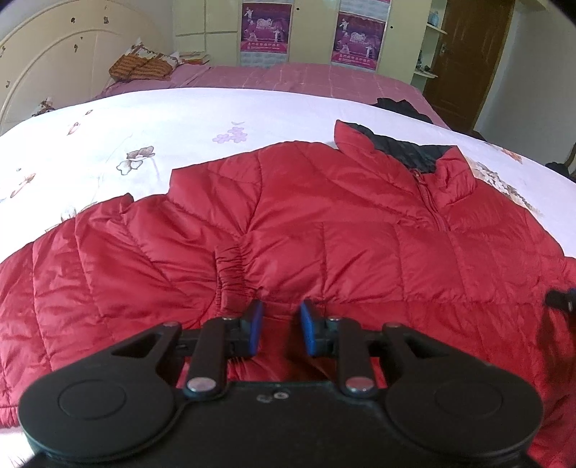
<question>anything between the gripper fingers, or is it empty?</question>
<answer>nothing clearly gripped, red fabric right at the fingertips</answer>
<question>For this image, is the camera closer to the spot seen at (x=399, y=105) or not, when compared with the pink checked blanket seen at (x=305, y=77)?</question>
<answer>Yep</answer>
<question>which one is more distant the point at (x=102, y=53) or the point at (x=112, y=146)</question>
<answer>Of the point at (x=102, y=53) and the point at (x=112, y=146), the more remote from the camera is the point at (x=102, y=53).</answer>
<question>Looking at this photo, is the red puffer jacket seen at (x=288, y=230) or the white floral sheet seen at (x=179, y=118) farther from where the picture was taken?</question>
<answer>Seen from the camera, of the red puffer jacket seen at (x=288, y=230) and the white floral sheet seen at (x=179, y=118) the further one is the white floral sheet.</answer>
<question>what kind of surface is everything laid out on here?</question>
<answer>It's a white sheet with a floral pattern, and it looks like it's on a bed.</answer>
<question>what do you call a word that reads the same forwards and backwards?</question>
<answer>It's called a palindrome, like "level".</answer>
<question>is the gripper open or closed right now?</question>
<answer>The gripper looks open, with its two fingers apart.</answer>
<question>Does the spot seen at (x=140, y=66) lie beyond 2300 mm of the camera?</question>
<answer>Nope</answer>
